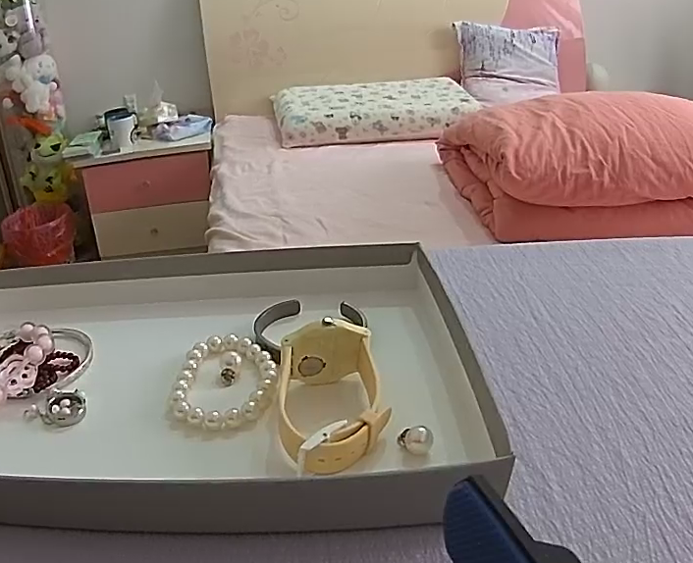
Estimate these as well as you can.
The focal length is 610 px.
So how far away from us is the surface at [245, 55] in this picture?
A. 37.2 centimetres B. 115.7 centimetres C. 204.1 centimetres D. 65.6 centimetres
C

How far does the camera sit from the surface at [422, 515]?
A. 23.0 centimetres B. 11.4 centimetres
A

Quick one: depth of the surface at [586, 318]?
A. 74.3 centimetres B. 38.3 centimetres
B

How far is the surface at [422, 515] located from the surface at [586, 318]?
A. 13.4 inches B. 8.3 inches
B

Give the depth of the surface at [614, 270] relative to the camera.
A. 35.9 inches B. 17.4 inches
B

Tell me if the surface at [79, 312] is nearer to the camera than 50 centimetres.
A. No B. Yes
B

